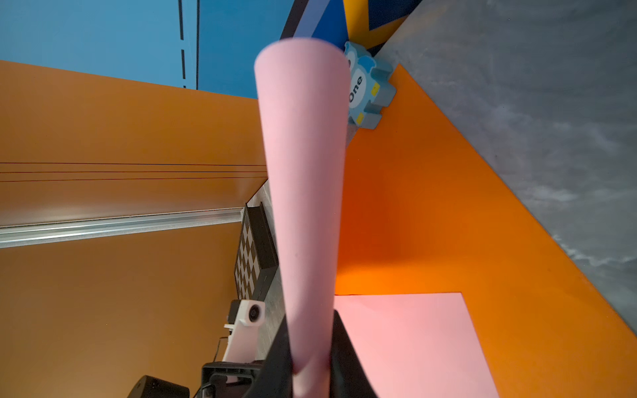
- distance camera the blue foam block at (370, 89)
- 18.3 cm
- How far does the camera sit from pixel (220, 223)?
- 79.7 cm
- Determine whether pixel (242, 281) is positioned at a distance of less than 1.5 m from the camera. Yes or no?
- yes
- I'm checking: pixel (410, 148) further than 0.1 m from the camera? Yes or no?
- yes
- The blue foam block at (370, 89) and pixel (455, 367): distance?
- 19.8 cm
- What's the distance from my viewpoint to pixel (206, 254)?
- 75.4 cm
